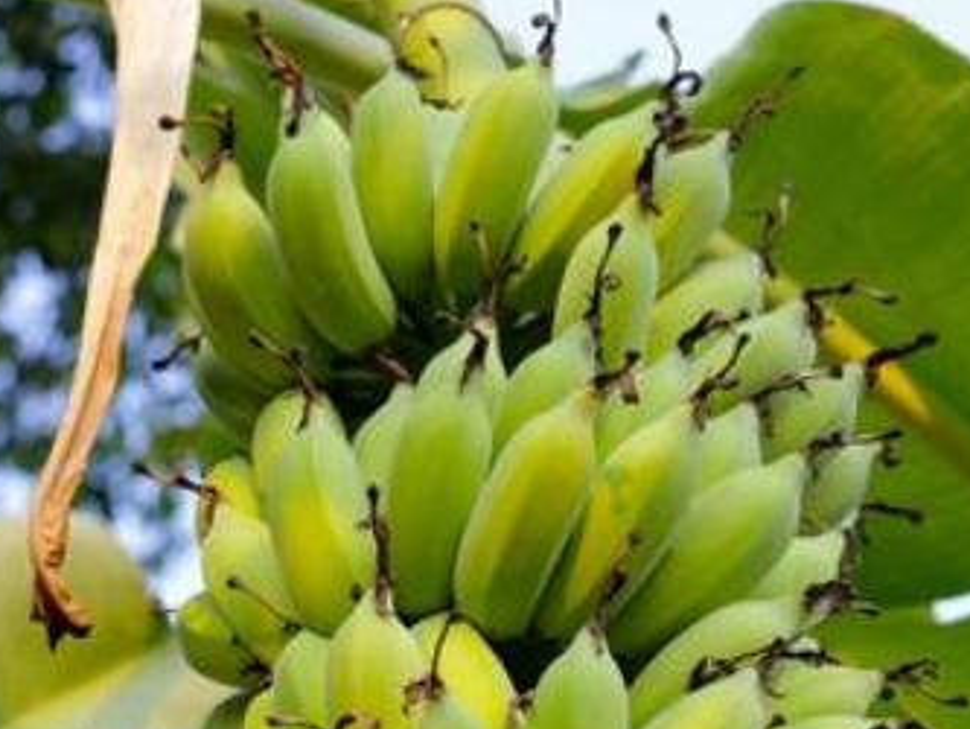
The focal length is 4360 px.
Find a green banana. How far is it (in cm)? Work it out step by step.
Position in the image: (435, 485)
Edges: (412, 613), (458, 360)
Size in the image = √((458 − 412)² + (613 − 360)²) = 257 px
Physical size ≈ 10.8 cm
Depth = focal length × physical size / size in the image = 4360 × 10.8 / 257 = 183.2 cm
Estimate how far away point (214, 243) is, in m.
1.953
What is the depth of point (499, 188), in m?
1.967
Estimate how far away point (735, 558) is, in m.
1.862
